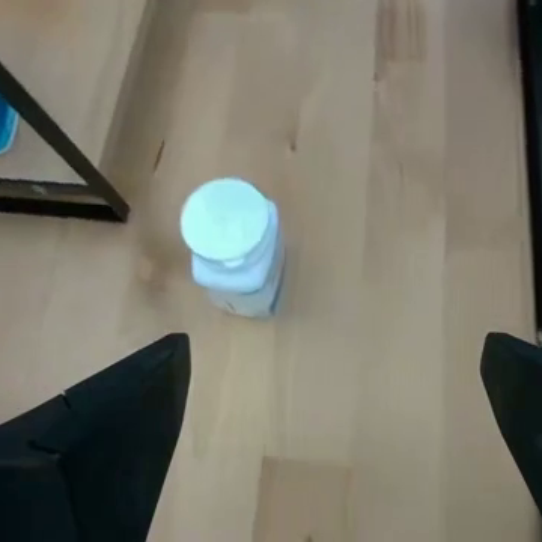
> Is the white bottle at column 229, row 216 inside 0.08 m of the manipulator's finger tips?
no
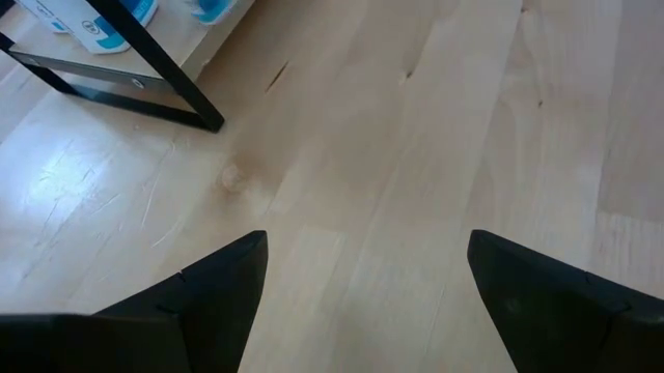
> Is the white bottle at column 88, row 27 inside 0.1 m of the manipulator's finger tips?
no
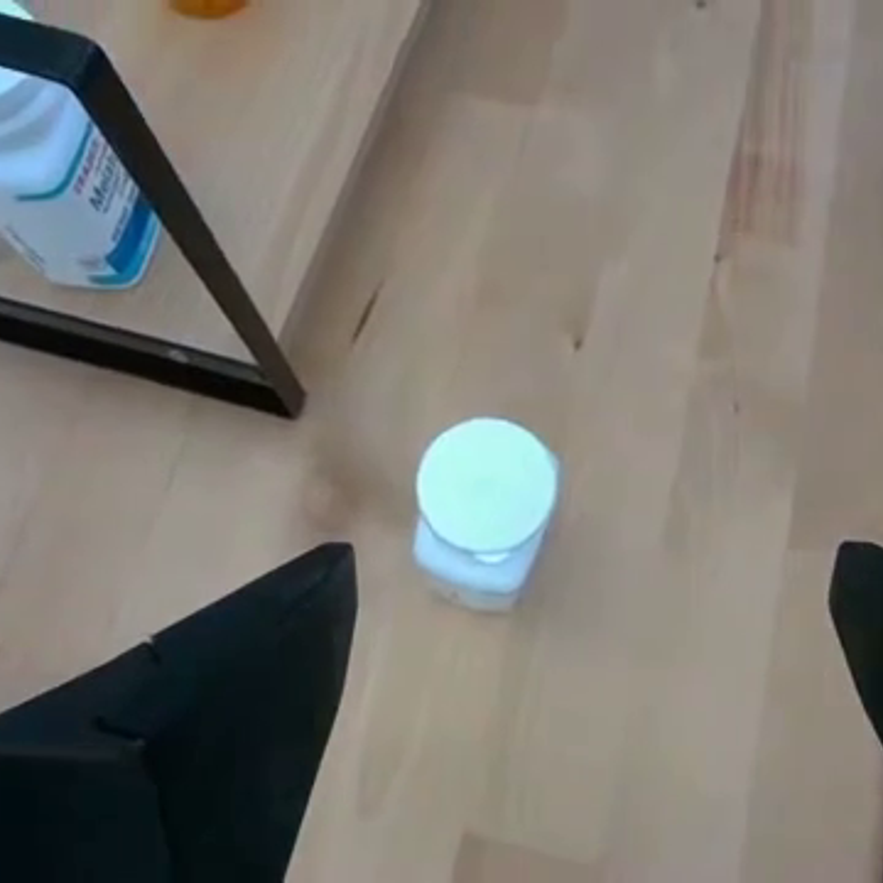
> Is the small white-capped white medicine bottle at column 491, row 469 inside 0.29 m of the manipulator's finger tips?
yes
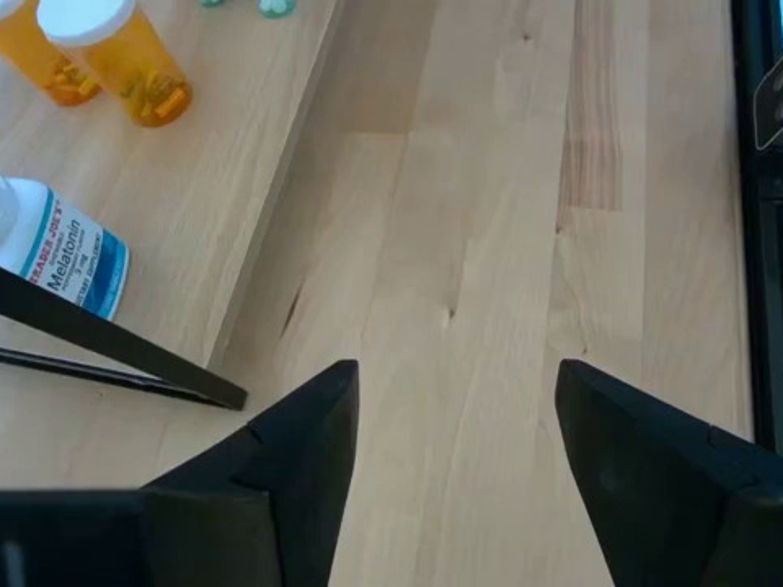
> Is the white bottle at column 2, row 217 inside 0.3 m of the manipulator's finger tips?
yes
